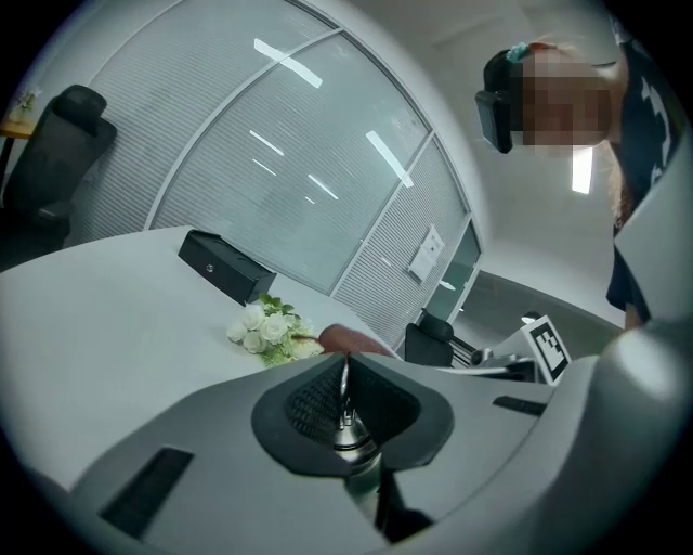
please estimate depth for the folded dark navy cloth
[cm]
This image doesn't seem to have a folded dark navy cloth in it.
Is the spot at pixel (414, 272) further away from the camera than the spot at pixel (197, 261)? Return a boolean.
true
